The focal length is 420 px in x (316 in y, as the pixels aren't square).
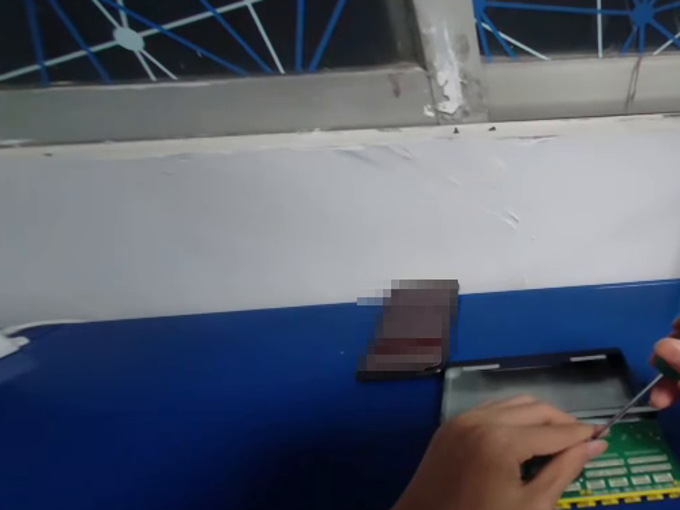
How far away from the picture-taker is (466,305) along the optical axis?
483 mm

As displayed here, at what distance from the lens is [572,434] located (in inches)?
8.26

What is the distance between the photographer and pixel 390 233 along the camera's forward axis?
454 mm

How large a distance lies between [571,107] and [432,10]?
18.0 centimetres

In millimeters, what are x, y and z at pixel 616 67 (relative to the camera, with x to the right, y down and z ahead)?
(270, -262, 363)

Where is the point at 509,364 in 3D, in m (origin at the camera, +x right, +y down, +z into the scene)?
(0.134, 0.124, 0.333)

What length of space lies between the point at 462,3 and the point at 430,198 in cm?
22.3

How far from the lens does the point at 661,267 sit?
39.6cm

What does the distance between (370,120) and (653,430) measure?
17.32 inches

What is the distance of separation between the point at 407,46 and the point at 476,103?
91 millimetres

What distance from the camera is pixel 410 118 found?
434 millimetres

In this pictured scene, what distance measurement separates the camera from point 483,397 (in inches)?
13.09

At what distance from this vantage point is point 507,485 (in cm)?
19.1

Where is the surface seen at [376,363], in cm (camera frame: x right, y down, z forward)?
(3.3, 13.0, 40.3)

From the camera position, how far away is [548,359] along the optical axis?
0.322 metres

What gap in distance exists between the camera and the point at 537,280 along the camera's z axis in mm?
450
